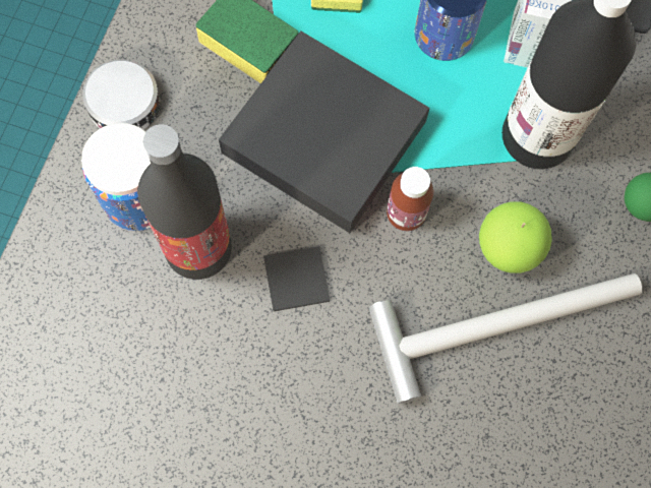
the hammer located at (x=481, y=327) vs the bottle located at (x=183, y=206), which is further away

hammer

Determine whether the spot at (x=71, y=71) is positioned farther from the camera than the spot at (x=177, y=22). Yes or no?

yes

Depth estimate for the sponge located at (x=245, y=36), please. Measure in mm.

1159

